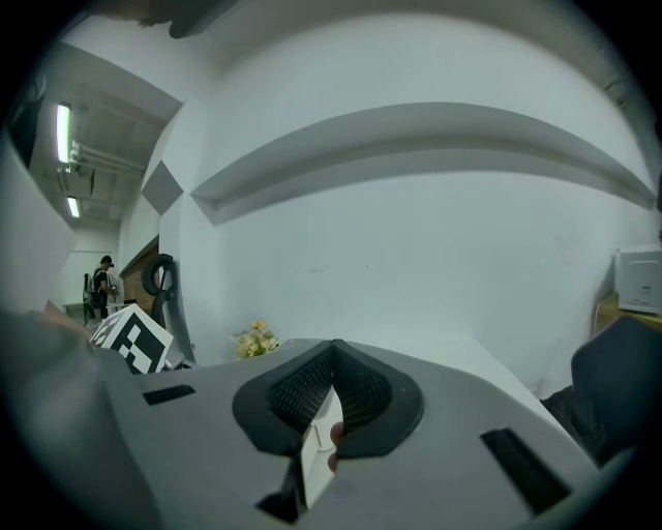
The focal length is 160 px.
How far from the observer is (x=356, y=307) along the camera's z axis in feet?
1.64

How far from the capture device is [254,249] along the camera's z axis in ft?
2.05

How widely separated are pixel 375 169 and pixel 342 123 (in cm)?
18.2

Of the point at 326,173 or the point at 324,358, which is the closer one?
the point at 324,358

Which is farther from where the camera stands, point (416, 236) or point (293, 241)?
point (293, 241)

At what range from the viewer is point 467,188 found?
0.39m

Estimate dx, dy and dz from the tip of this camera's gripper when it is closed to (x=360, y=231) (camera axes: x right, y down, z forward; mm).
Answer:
(100, -160, 388)

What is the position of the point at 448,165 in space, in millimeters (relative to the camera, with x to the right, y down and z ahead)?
(391, -333, 399)

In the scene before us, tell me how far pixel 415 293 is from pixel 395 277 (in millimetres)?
79

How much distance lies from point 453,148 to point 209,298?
4.004 ft

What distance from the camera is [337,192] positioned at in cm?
51.5

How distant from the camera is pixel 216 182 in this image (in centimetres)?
55.8

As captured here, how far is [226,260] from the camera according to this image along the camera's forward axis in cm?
68.5

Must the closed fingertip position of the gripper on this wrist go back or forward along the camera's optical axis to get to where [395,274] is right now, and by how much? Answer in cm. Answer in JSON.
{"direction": "forward", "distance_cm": 35.7}

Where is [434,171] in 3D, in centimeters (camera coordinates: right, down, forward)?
(34.0, -30.7, 41.5)

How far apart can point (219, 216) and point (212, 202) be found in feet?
0.35

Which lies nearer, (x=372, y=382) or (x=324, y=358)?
(x=372, y=382)

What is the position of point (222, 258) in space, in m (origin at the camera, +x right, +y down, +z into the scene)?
(-0.545, -0.031, 0.693)

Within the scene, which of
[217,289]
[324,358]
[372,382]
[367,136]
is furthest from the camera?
[217,289]

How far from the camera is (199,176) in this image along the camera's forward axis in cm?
53.7

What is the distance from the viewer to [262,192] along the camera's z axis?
0.61 meters

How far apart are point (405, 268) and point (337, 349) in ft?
1.39

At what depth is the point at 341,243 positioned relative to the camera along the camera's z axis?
513 millimetres

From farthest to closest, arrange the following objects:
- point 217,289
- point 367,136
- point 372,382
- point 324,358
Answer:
1. point 217,289
2. point 367,136
3. point 324,358
4. point 372,382

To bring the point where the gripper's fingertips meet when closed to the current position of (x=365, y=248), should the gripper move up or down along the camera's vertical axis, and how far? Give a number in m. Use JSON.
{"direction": "up", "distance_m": 0.103}

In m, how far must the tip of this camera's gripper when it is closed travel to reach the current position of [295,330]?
0.52

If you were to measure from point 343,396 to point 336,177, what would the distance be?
1.920ft
